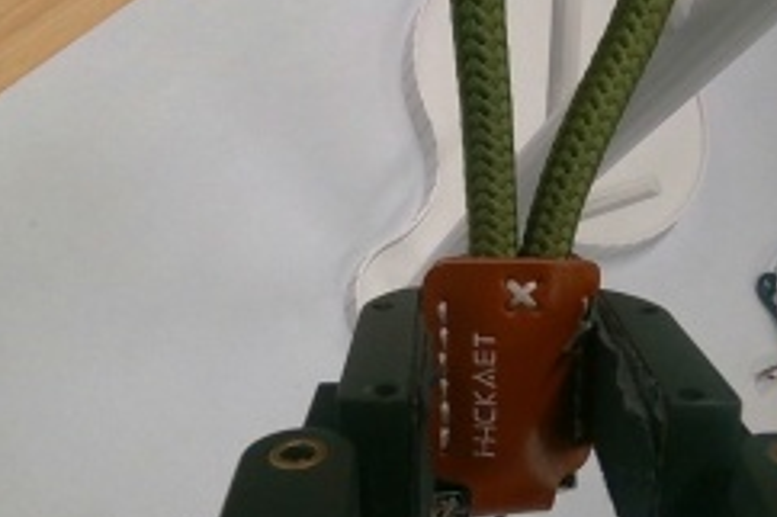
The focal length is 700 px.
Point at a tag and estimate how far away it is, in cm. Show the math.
Pixel: (505, 303)
Opposite edges: (510, 258), (510, 512)
Size in the image = 512 - 258 = 254 px
Physical size ~ 4.0 cm
Distance = focal length * physical size / size in the image = 700 * 4.0 / 254 = 11.0 cm
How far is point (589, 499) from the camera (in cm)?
31.3
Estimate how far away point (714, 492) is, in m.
0.08
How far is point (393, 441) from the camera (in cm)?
7.8
